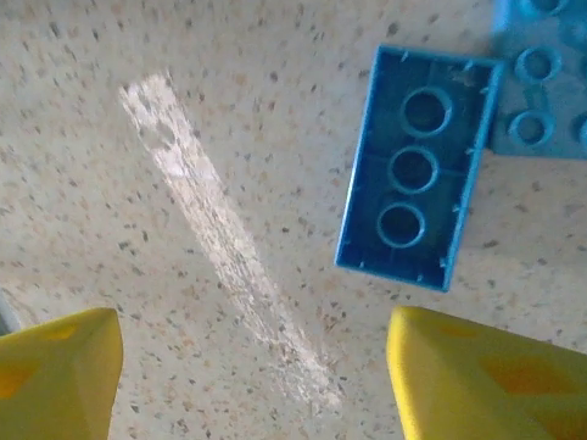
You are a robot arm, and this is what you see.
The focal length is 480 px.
(1) Should someone push the light blue brick @ 568,27 rightward, as the camera sees it, to bring it within the gripper's reach?
Solution: no
(2) To move the light blue brick @ 568,27 onto the spot of the dark blue brick @ 415,167 by the shortest path, which way does it go in the image, left or right?
Solution: left
(3) Which way should the dark blue brick @ 415,167 slide to reach the nearer side edge of the photo, left or right?
Solution: right
